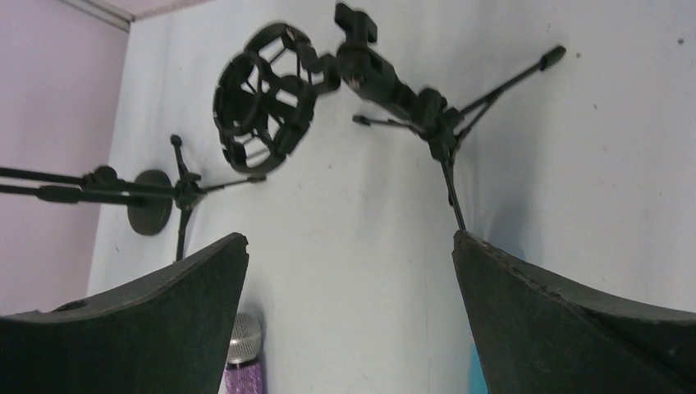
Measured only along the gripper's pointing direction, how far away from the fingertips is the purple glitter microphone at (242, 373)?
16 millimetres
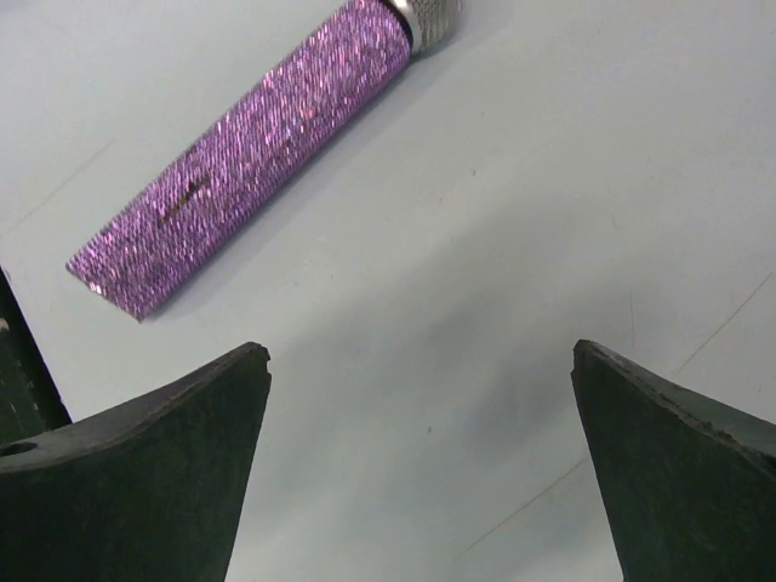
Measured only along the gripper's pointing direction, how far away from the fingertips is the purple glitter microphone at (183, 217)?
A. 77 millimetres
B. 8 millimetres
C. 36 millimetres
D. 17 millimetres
A
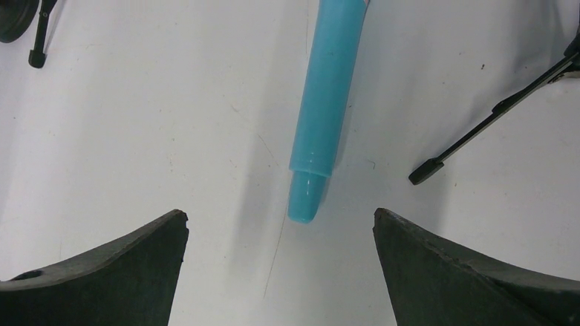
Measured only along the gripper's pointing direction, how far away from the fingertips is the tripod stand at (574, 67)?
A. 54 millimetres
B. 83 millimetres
B
